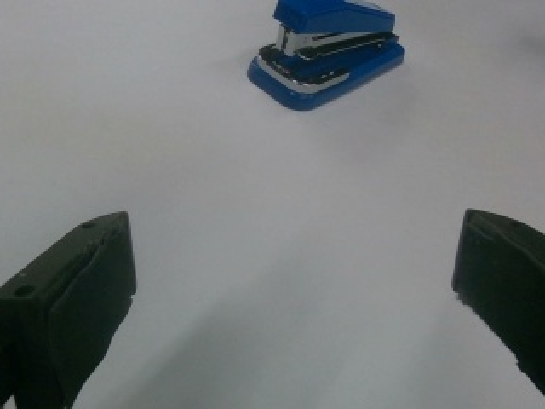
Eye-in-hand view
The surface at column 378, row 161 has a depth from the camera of 223 mm.
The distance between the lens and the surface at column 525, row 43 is 382 mm.
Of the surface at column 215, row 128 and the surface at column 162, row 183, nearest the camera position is the surface at column 162, row 183.
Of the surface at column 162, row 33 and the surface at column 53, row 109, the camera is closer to the surface at column 53, row 109.
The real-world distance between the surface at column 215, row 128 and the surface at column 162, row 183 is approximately 53 mm.
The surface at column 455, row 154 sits 241 mm from the camera.
